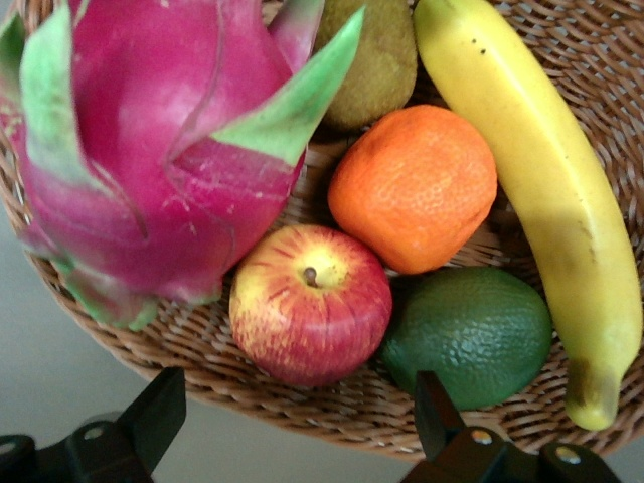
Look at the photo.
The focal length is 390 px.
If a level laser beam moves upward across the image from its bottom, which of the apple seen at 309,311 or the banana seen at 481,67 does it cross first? The apple
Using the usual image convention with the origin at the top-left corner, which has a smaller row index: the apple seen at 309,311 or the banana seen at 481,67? The banana
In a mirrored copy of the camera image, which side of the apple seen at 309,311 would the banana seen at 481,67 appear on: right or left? Left
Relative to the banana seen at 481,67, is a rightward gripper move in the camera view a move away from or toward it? Toward
